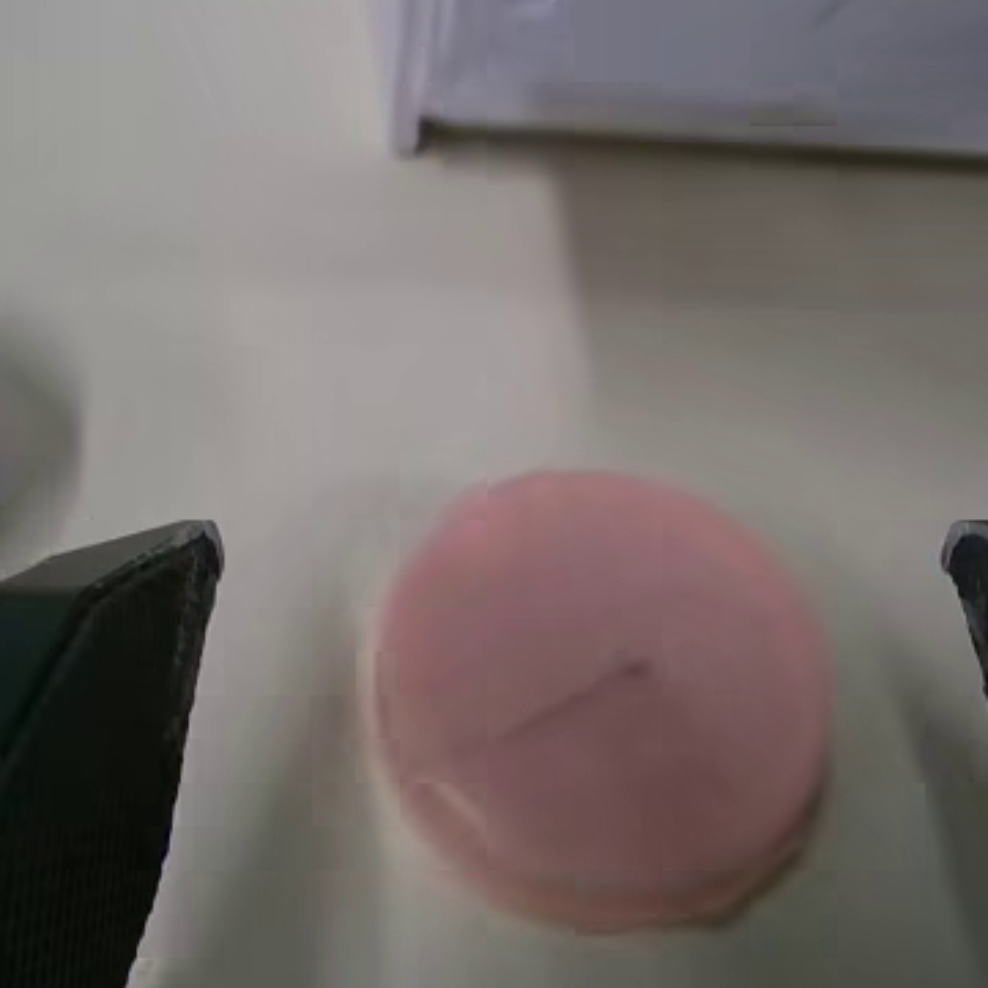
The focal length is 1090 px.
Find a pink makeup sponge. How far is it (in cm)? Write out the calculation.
Position in the image: (600, 666)
Edges: (370, 693), (827, 710)
Apparent size = √((827 − 370)² + (710 − 693)²) = 457 px
Actual size ≈ 5.7 cm
Distance = focal length × actual size / apparent size = 1090 × 5.7 / 457 = 13.6 cm
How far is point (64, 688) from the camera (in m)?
0.067
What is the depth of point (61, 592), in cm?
7.5
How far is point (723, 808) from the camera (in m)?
0.123
